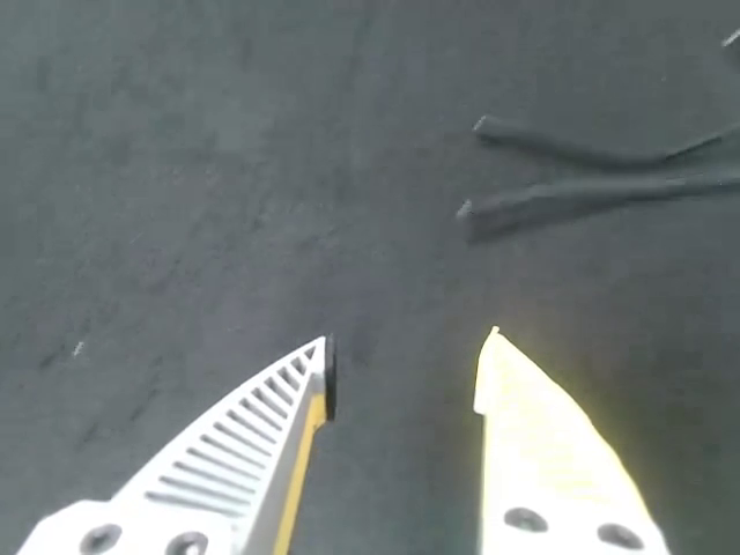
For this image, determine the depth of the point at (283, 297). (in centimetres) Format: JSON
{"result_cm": 20.8}
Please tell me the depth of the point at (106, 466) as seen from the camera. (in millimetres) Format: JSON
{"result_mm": 187}
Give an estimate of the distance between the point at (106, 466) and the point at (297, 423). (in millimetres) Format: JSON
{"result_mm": 122}
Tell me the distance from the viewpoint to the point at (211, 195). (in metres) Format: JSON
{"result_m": 0.225}
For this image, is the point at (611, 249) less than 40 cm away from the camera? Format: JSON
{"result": true}
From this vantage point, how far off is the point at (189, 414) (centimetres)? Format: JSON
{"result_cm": 19.3}
